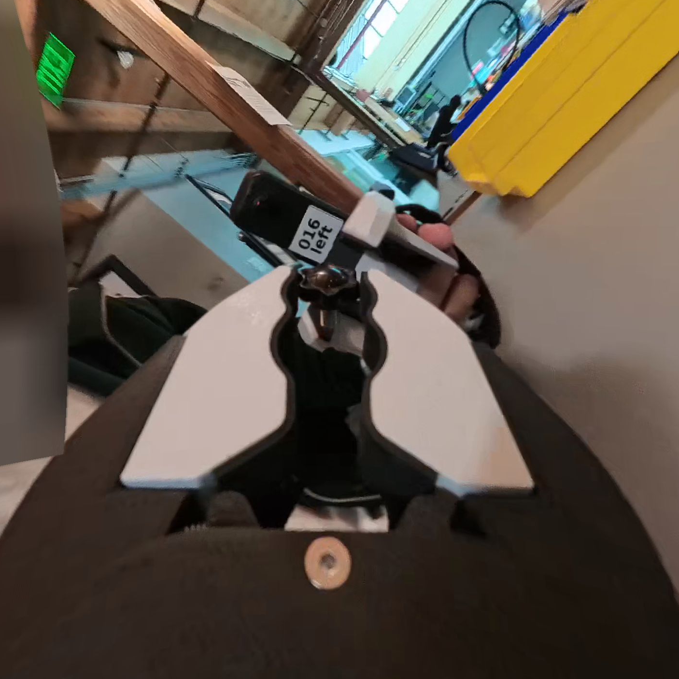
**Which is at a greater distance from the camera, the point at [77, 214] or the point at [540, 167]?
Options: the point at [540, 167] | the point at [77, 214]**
the point at [77, 214]

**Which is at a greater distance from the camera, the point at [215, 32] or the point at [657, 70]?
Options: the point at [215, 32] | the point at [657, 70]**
the point at [215, 32]

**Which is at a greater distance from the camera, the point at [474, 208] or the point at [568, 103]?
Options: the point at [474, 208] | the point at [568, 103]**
the point at [474, 208]

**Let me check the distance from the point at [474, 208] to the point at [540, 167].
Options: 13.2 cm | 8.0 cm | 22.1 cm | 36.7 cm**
22.1 cm

